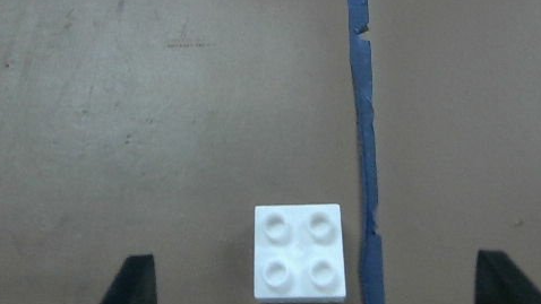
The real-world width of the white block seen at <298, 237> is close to 3cm.
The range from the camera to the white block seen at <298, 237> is 19cm.
